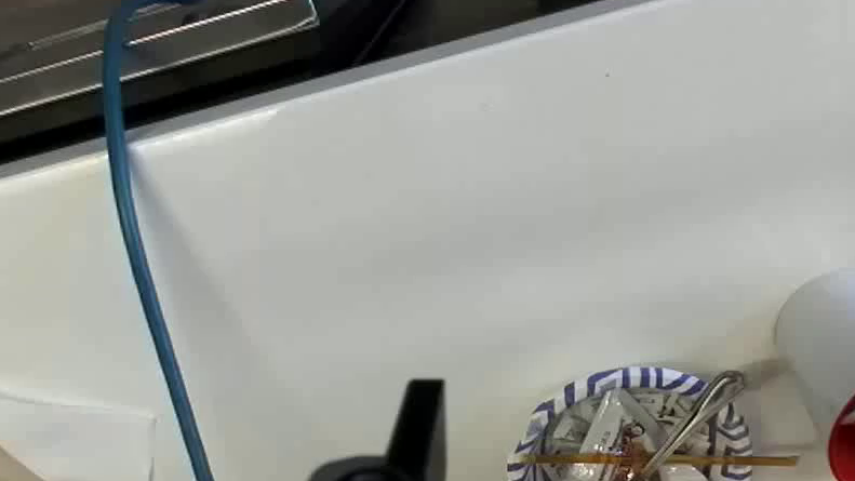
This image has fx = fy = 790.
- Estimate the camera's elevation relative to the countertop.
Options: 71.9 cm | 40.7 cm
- 40.7 cm
